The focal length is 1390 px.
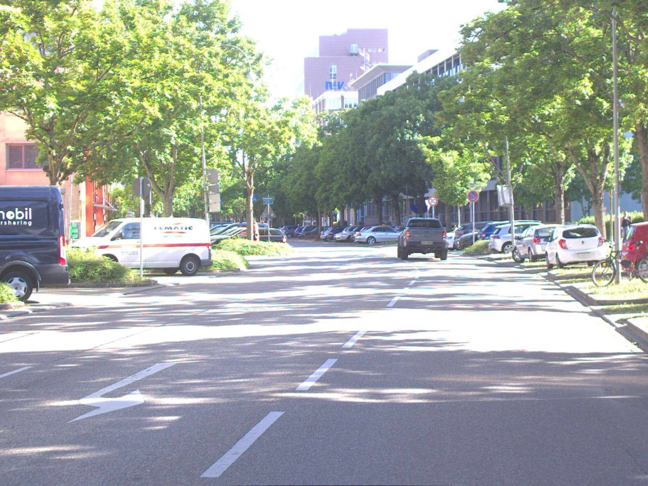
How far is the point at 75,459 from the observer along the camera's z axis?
30.0ft

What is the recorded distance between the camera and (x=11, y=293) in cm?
2765

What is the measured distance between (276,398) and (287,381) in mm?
1174

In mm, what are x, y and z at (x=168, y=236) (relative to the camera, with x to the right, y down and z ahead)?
(-5246, -222, 46820)

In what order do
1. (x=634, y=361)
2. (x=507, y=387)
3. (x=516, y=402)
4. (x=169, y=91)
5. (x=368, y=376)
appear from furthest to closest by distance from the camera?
(x=169, y=91), (x=634, y=361), (x=368, y=376), (x=507, y=387), (x=516, y=402)

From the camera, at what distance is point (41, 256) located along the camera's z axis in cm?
2922

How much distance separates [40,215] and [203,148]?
2374cm

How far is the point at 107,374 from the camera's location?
49.4 ft

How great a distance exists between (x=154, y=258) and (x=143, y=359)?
30.1 m

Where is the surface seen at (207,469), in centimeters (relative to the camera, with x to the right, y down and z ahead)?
(-72, 139, 861)

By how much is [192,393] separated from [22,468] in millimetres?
4038

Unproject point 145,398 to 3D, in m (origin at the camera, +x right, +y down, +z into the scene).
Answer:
(-1.62, 1.40, 12.59)

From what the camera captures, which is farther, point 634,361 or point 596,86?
point 596,86

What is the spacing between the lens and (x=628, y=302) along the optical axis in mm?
25613

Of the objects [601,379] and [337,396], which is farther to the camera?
[601,379]

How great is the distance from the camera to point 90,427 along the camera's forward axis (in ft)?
35.2

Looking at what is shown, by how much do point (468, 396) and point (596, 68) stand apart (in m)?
26.1

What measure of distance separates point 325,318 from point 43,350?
6242mm

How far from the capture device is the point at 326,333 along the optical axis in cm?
1990

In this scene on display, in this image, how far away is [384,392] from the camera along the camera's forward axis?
12.8 m

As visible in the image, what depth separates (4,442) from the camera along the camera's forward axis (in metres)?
10.1

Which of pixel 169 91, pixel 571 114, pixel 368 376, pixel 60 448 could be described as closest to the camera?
pixel 60 448
